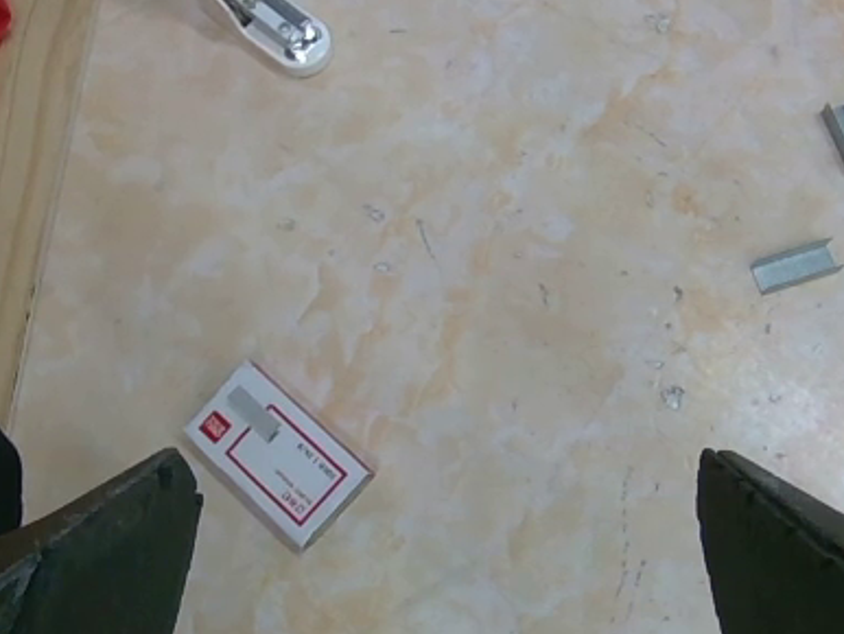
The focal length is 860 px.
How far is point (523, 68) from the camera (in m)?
0.379
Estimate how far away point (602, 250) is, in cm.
35.3
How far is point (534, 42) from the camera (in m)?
0.382
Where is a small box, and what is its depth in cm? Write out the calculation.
Pixel: (296, 477)
Endpoints: (213, 399), (338, 514)
Apparent size = √((338 − 213)² + (514 − 399)²) = 170 px
Actual size ≈ 6.8 cm
Depth = focal length × actual size / apparent size = 860 × 6.8 / 170 = 34.4 cm
